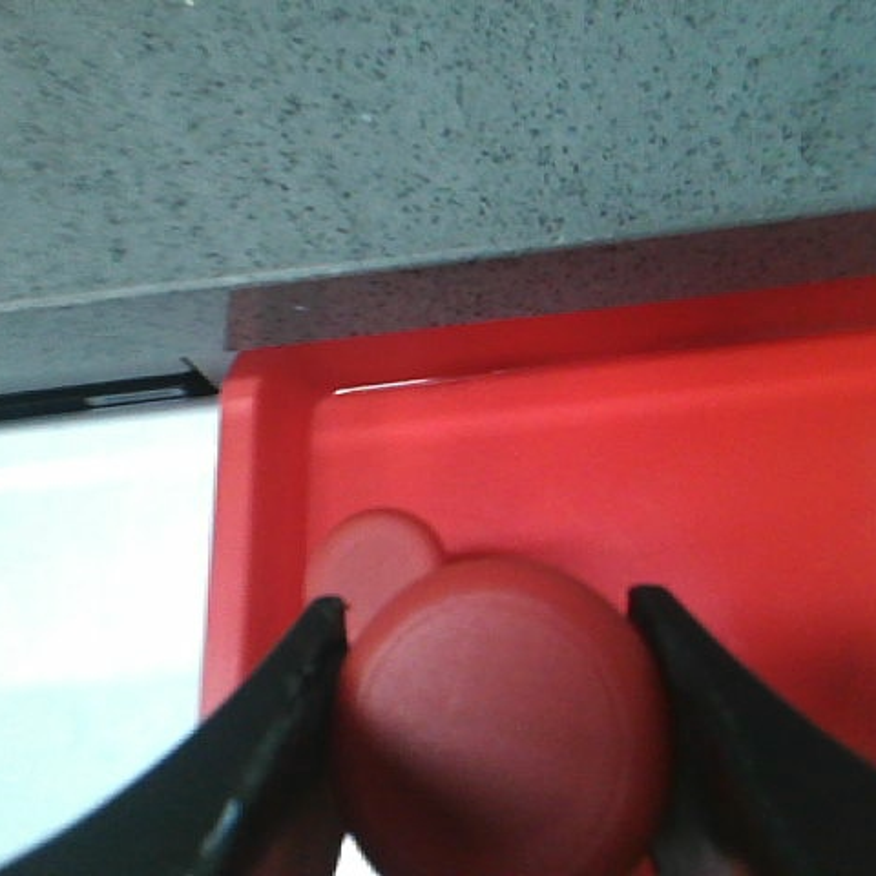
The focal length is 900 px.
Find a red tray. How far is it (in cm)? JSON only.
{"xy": [814, 475], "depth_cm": 30.7}
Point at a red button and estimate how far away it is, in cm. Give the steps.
Location: (504, 721)
Edge pixels: (336, 716), (665, 716)
Apparent size = 665 − 336 = 329 px
Real size ≈ 3.3 cm
Distance from the camera = focal length × real size ÷ apparent size = 900 × 3.3 ÷ 329 = 9.0 cm
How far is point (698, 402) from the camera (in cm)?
32.2
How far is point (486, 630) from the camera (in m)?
0.09
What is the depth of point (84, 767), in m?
0.30
